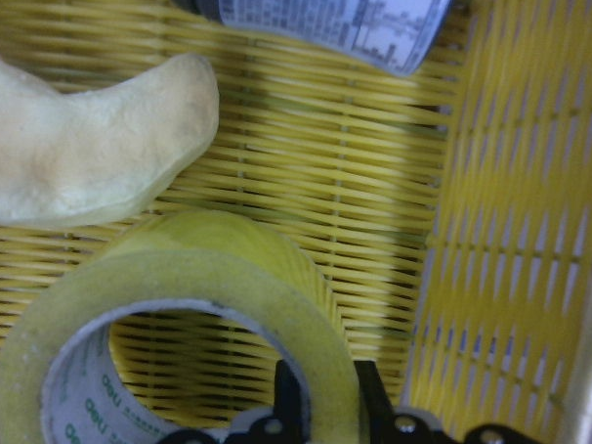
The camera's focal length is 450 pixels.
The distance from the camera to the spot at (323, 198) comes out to 0.180 m.
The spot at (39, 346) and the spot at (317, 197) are 0.106 m apart.
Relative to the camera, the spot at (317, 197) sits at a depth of 0.180 m.
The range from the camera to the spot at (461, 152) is 0.170 m.
